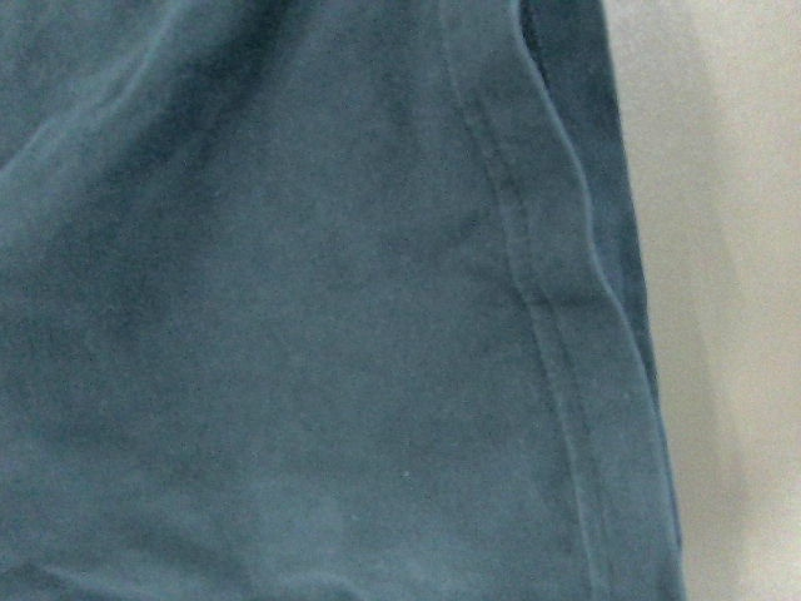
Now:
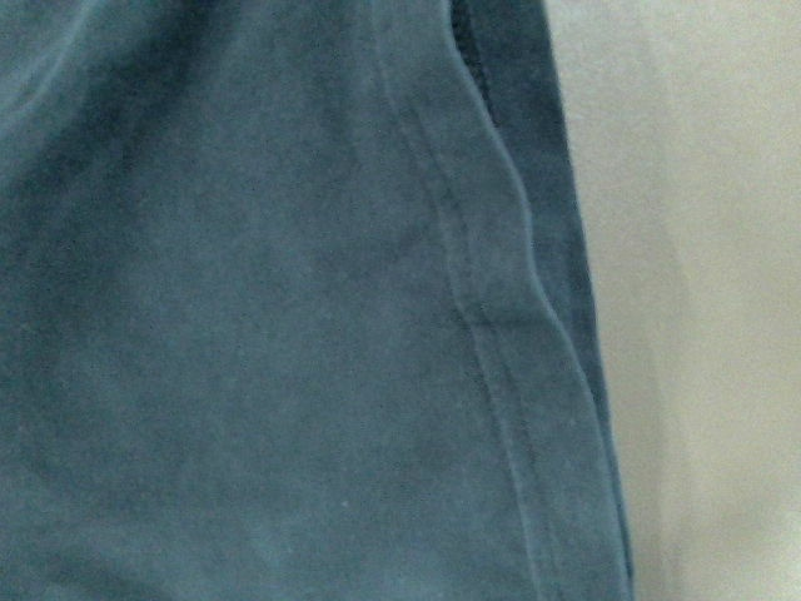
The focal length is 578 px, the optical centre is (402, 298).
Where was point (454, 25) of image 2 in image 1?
[521, 22]
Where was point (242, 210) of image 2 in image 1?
[312, 198]
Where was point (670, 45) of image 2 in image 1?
[719, 40]
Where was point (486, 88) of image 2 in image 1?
[547, 81]
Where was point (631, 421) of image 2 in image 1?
[680, 396]
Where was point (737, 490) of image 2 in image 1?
[783, 462]
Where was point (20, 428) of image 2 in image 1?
[102, 403]
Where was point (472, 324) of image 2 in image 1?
[530, 304]
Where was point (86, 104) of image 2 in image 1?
[172, 100]
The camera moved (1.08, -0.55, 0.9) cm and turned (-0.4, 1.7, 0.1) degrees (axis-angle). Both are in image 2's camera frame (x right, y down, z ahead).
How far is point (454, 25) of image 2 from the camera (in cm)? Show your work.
Match in image 1: (521, 22)
Lens distortion: small
Without the rotation = (521, 22) rotated by (0.4, -1.7, -0.1) degrees = (503, 18)
Disparity in x = 503 - 454 = 49 px
Pixels from centre = 503 - 402 = 101 px
Depth = (focal length * move right - pixels from centre * move ahead) / disparity = (578 * 1.08 - 101 * 0.9) / 49 = (624.24 - 90.9) / 49 = 533.34 / 49 = 10.9 cm
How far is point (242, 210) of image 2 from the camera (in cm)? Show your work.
Match in image 1: (312, 198)
Lens distortion: small
Without the rotation = (312, 198) rotated by (0.4, -1.7, -0.1) degrees = (294, 193)
Disparity in x = 294 - 242 = 52 px
Pixels from centre = 294 - 402 = -108 px
Depth = (focal length * move right - pixels from centre * move ahead) / disparity = (578 * 1.08 - (-108) * 0.9) / 52 = (624.24 - (-97.2)) / 52 = 721.44 / 52 = 13.9 cm
